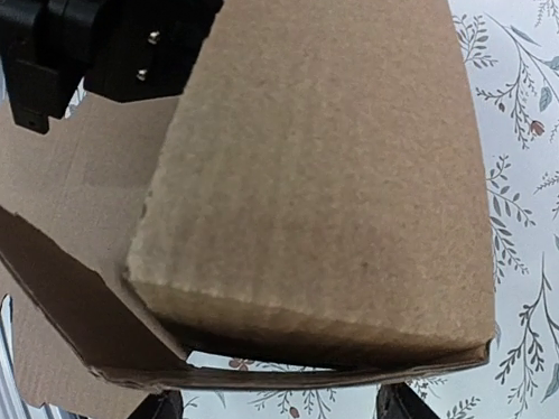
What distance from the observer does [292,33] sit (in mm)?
73

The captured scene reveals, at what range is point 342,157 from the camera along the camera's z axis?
2.40 inches

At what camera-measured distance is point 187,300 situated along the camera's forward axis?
5.2 cm

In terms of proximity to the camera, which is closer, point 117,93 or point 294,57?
point 294,57

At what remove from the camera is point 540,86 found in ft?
0.75

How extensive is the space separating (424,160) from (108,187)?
0.505ft

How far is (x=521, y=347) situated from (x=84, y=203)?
0.27 m

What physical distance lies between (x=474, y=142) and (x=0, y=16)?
0.373 feet

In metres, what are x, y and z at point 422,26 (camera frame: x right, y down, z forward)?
(0.035, -0.044, 0.081)

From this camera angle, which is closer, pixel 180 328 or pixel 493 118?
pixel 180 328

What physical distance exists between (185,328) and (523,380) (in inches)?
9.40

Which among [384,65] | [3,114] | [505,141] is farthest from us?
[505,141]

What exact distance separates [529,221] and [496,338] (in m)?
0.08

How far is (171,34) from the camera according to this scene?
108 millimetres

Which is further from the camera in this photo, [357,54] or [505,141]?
[505,141]

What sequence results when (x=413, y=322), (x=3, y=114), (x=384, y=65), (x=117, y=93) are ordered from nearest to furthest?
(x=413, y=322) → (x=384, y=65) → (x=117, y=93) → (x=3, y=114)

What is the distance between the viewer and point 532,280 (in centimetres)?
20.8

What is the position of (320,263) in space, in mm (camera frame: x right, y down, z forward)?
(6, 8, 53)

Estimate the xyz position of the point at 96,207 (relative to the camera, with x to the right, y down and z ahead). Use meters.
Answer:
(-0.087, 0.000, 0.169)

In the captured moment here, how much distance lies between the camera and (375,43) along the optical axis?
0.07 m

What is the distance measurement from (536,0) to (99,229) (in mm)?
361

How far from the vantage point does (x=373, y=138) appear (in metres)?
0.06

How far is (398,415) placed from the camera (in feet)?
0.25
